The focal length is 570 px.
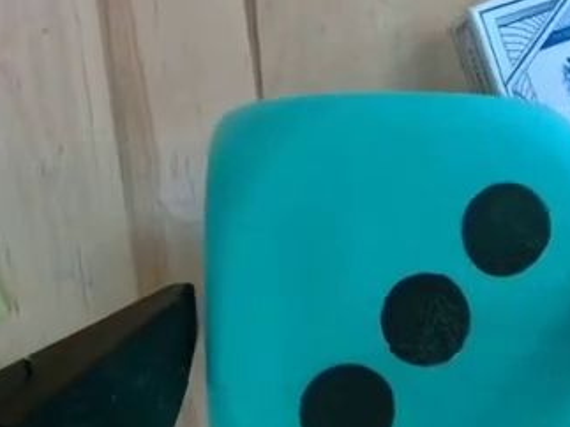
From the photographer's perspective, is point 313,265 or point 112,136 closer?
point 313,265

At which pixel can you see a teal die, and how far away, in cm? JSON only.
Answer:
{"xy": [406, 307], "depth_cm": 10.2}

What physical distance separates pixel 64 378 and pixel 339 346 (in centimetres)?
4.7

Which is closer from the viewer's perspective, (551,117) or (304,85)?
(551,117)

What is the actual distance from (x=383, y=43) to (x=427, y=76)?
1.8cm

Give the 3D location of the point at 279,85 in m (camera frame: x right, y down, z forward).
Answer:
(-0.001, -0.040, 0.184)

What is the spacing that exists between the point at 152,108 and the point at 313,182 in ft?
0.325

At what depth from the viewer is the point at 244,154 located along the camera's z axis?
0.341 feet

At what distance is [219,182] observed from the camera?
0.346ft

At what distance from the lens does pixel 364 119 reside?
0.330ft

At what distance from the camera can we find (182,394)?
0.339 feet

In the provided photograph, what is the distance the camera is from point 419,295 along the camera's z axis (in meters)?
0.101

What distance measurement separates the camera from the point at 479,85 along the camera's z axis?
17.6cm

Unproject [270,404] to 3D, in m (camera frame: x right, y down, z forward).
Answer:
(-0.002, 0.034, 0.103)

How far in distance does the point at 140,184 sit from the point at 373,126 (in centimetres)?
10.4

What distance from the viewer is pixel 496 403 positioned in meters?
0.103

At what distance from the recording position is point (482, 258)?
3.97 inches
